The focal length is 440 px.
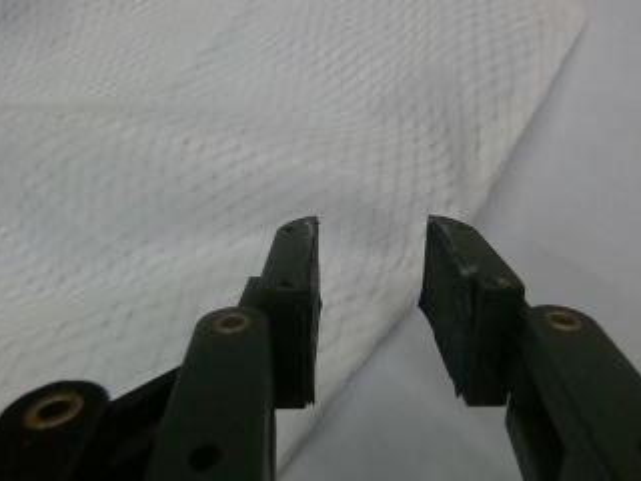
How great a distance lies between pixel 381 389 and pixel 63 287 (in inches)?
5.03

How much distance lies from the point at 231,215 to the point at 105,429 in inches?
4.52

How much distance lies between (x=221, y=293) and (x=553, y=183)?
0.121 metres

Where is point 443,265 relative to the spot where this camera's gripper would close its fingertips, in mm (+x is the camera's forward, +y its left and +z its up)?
(-24, -9, 3)

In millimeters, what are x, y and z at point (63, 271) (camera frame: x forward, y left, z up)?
(179, 102, -12)

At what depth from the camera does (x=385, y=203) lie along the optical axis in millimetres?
150

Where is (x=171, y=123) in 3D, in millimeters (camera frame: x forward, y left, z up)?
(190, 64, 50)

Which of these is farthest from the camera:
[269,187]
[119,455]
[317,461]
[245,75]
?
[245,75]

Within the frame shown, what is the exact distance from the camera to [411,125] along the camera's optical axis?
173 mm

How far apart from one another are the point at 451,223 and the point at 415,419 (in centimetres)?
6.3

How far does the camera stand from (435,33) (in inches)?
7.49

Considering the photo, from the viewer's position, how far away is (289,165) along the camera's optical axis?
16.9cm

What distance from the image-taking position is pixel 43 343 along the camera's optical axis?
5.89 inches

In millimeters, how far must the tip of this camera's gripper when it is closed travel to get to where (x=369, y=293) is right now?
18

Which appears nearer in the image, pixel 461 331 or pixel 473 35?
pixel 461 331

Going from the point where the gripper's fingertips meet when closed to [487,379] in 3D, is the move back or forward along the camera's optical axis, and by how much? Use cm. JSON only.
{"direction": "back", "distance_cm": 3.6}

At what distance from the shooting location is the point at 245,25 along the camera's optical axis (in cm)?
21.7

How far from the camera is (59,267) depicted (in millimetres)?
180

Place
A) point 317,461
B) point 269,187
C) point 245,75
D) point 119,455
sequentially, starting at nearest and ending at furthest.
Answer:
1. point 119,455
2. point 317,461
3. point 269,187
4. point 245,75

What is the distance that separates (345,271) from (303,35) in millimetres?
131

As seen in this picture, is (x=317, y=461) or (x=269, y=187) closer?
(x=317, y=461)

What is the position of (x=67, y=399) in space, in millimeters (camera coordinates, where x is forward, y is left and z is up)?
(62, 35, -22)

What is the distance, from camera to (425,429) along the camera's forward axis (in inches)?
4.83

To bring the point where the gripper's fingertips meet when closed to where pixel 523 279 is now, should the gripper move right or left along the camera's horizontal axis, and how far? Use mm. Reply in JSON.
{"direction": "right", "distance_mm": 49}

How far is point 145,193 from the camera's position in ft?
0.586

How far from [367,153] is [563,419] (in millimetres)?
129

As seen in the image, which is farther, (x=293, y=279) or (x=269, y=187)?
(x=269, y=187)
